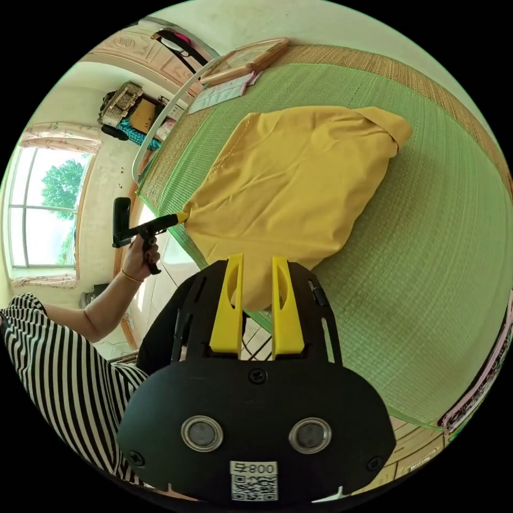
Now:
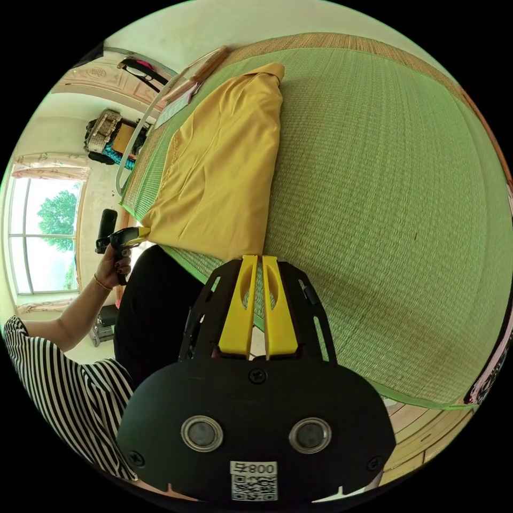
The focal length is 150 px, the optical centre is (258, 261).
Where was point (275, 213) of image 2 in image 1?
hidden
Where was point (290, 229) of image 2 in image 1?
hidden
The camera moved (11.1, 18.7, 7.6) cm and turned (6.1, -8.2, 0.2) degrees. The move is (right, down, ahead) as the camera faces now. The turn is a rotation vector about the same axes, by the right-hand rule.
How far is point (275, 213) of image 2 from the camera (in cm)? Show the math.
Match in image 1: hidden, so can't triangulate
Estimated depth: about 19.6 cm
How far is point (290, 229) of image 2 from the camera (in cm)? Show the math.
Match in image 1: hidden, so can't triangulate
Estimated depth: about 18.5 cm
